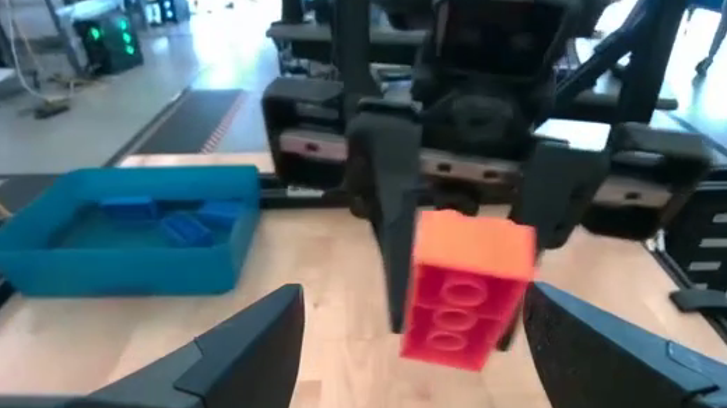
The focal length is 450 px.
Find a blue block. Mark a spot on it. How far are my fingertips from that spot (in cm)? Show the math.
Where the fingertips would meet: at (412, 311), depth ~ 11.0 cm
Blue block: at (132, 208), depth ~ 59.3 cm
Ahead = object depth - fingertip depth = 59.3 - 11.0 = 48.3 cm
Right of the fingertips ~ -32.3 cm
Down from the fingertips ~ -5.0 cm
Distance = sqrt(ahead**2 + right**2 + down**2) = sqrt(48.3**2 + (-32.3)**2 + (-5.0)**2) = 58.3 cm
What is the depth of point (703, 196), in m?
0.614
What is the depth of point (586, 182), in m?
0.174
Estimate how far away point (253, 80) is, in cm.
386.0
